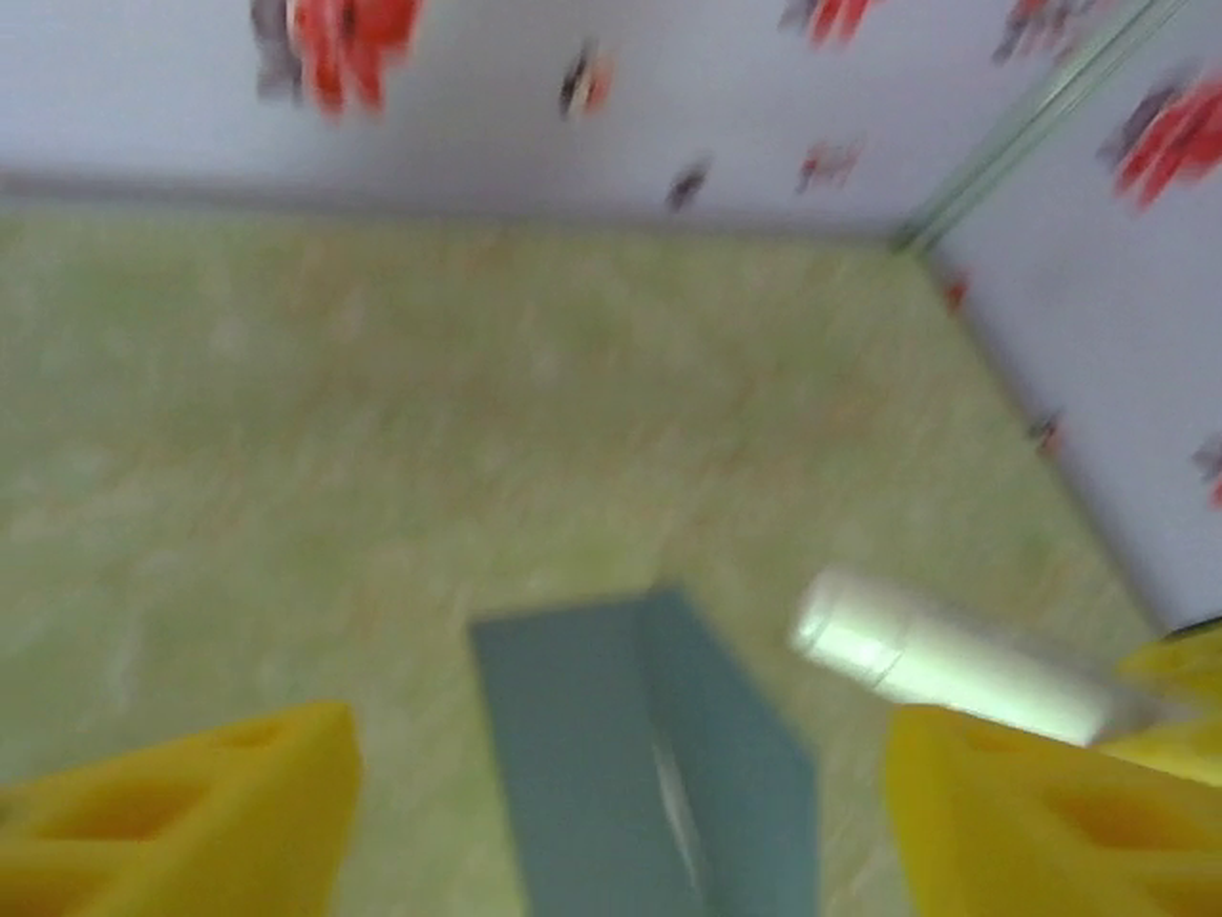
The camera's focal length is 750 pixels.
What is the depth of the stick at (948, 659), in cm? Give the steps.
Physical size: about 8.2 cm
Edges: (796, 610), (1146, 724)
Apparent size = sqrt((1146 - 796)^2 + (724 - 610)^2) = 368 px
Depth = focal length * physical size / apparent size = 750 * 8.2 / 368 = 16.7 cm
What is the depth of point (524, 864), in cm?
33.9
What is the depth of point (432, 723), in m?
0.353
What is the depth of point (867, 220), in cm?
75.9
